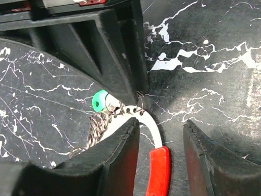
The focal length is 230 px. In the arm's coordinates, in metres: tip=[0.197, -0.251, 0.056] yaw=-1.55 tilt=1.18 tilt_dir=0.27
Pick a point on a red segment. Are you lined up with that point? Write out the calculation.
Red segment: pixel (156, 177)
Spot straight below the gripper: (187, 127)
Gap right in the picture: about -0.027 m
Gap up in the picture: about -0.040 m
Picture right, in the arm's axes = (cos(yaw), sin(yaw)) = (cos(-1.55), sin(-1.55)) = (0.021, -1.000)
Picture up, in the arm's axes = (-sin(yaw), cos(yaw)) = (1.000, 0.021)
Move = gap right * picture right + gap up * picture up = -0.027 * (0.021, -1.000) + (-0.040) * (1.000, 0.021) = (-0.041, 0.026) m
New position = tip + move = (0.197, -0.251) + (-0.041, 0.026) = (0.156, -0.225) m
Length of the move = sqrt((-0.041)^2 + 0.026^2) = 0.049 m
Lined up (within 0.02 m)? 0.049 >= 0.02, so no
